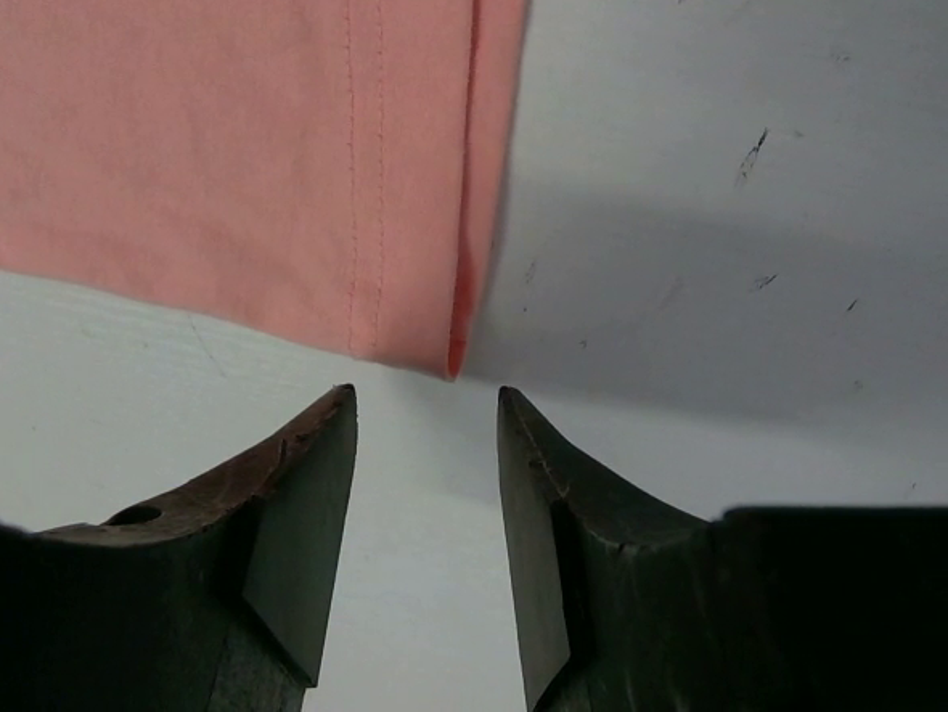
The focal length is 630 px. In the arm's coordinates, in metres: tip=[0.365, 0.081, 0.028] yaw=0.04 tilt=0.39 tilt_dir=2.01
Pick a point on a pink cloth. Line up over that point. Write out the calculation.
Pink cloth: at (249, 132)
Spot straight below the gripper: (435, 368)
Gap right in the picture ≈ -0.040 m
Gap up in the picture ≈ 0.059 m
Picture right, in the arm's axes = (cos(yaw), sin(yaw)) = (cos(0.04), sin(0.04)) = (0.999, 0.040)
Picture up, in the arm's axes = (-sin(yaw), cos(yaw)) = (-0.040, 0.999)
Move = gap right * picture right + gap up * picture up = -0.040 * (0.999, 0.040) + 0.059 * (-0.040, 0.999) = (-0.042, 0.057) m
New position = tip + move = (0.365, 0.081) + (-0.042, 0.057) = (0.323, 0.138) m
Length of the move = sqrt((-0.042)^2 + 0.057^2) = 0.071 m
Lined up before moving (within 0.02 m)? 0.071 >= 0.02, so no
